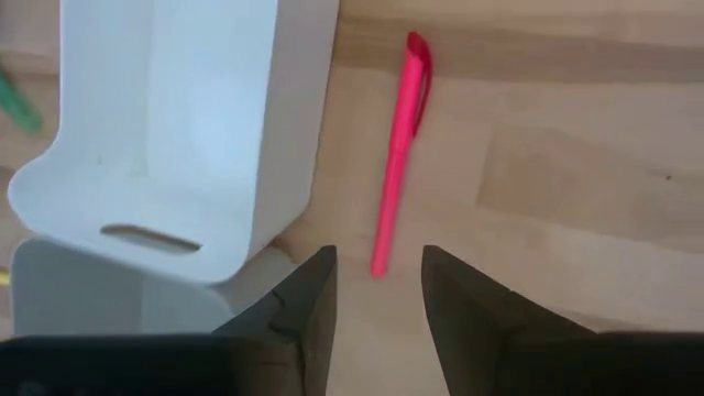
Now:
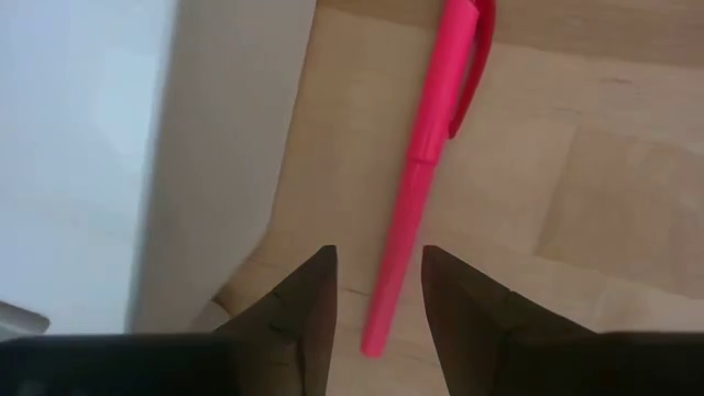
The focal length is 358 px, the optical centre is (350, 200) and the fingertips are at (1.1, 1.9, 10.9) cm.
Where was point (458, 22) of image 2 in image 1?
[412, 70]
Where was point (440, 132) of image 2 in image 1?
[407, 135]
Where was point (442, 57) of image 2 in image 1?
[402, 91]
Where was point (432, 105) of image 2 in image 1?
[399, 119]
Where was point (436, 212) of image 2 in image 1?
[411, 183]
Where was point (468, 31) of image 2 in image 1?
[418, 75]
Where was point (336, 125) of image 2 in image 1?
[345, 136]
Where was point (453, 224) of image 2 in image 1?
[423, 189]
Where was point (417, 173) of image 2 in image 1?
[396, 159]
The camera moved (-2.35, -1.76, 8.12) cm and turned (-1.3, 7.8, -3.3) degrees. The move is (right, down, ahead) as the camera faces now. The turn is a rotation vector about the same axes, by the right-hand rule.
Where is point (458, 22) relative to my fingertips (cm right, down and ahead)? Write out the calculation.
Same point in image 1: (412, 70)
Lens distortion: small
Corrected for the turn = (412, 70) rotated by (1.3, -7.8, 3.3) degrees = (371, 65)
Parallax in x = 371 - 458 = -87 px
Pixels from centre = 371 - 350 = 21 px
Depth = (focal length · move right - pixels from centre · move ahead) / parallax = (358 · (-2.35) - 21 · 8.12) / (-87) = (-841.3 - 170.52) / (-87) = -1011.82 / (-87) = 11.6 cm
Right of the camera = (x - centre x) · depth / focal length = (458 - 350) · 11.6 / 358 = 3.5 cm
Down from the camera = (y - centre y) · depth / focal length = (22 - 200) · 11.6 / 358 = -5.8 cm
From the fingertips = (right, down, depth) - fingertips = (3.5, -5.8, 11.6) - (1.1, 1.9, 10.9) = (2.4, -7.7, 0.7) cm
Between the fingers? no
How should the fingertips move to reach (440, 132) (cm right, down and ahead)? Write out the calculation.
Same point in image 1: (407, 135)
Lens distortion: small
Corrected for the turn = (407, 135) rotated by (1.3, -7.8, 3.3) degrees = (362, 129)
Parallax in x = 362 - 440 = -78 px
Pixels from centre = 362 - 350 = 12 px
Depth = (focal length · move right - pixels from centre · move ahead) / parallax = (358 · (-2.35) - 12 · 8.12) / (-78) = (-841.3 - 97.44) / (-78) = -938.74 / (-78) = 12.0 cm
Right of the camera = (x - centre x) · depth / focal length = (440 - 350) · 12.0 / 358 = 3.0 cm
Down from the camera = (y - centre y) · depth / focal length = (132 - 200) · 12.0 / 358 = -2.3 cm
From the fingertips = (right, down, depth) - fingertips = (3.0, -2.3, 12.0) - (1.1, 1.9, 10.9) = (1.9, -4.2, 1.1) cm
Between the fingers? no
